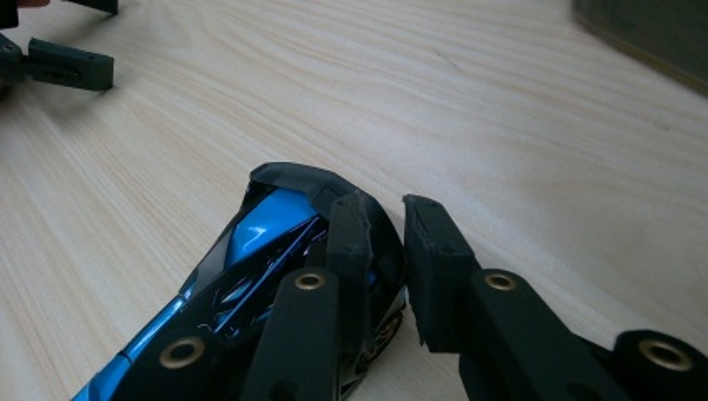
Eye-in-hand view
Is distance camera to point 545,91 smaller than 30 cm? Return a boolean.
True
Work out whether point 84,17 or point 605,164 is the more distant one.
Point 84,17
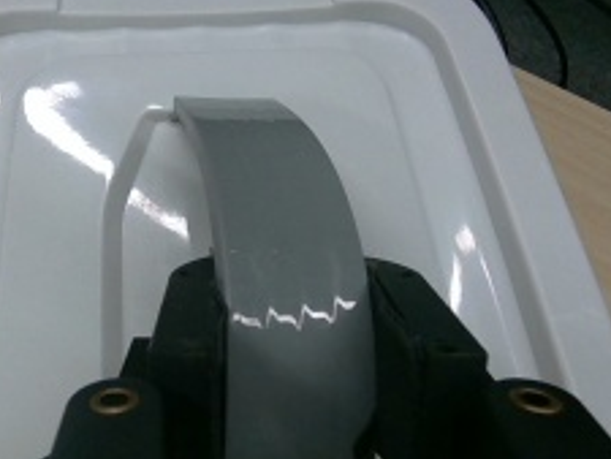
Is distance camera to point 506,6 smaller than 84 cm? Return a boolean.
False
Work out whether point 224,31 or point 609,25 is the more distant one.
Point 609,25
